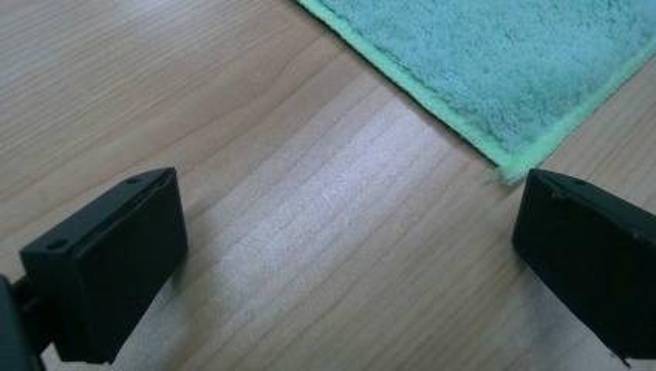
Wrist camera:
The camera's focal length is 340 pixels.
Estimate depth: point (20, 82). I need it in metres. 0.117
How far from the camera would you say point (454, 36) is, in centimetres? 12.7
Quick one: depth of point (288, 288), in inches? 3.6
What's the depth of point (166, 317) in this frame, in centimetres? 8.9
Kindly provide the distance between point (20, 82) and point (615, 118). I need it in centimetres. 20.7
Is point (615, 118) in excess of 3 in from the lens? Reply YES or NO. YES
